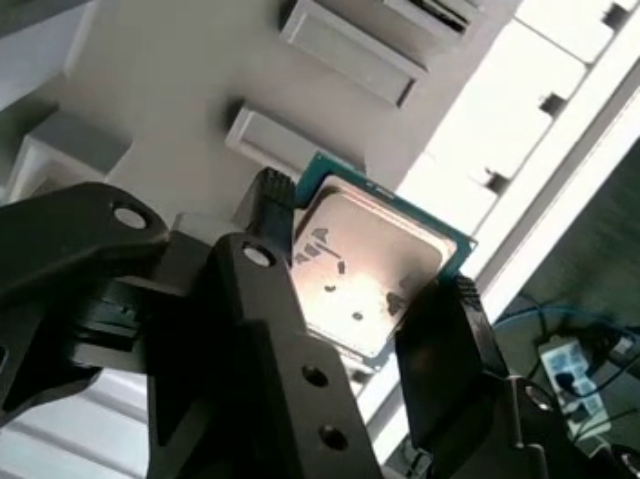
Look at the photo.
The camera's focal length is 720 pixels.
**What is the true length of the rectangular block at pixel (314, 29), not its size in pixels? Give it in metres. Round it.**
About 0.05 metres.

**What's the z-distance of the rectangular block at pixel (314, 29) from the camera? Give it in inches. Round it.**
About 11 inches.

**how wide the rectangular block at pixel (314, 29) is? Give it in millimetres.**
About 17 millimetres.

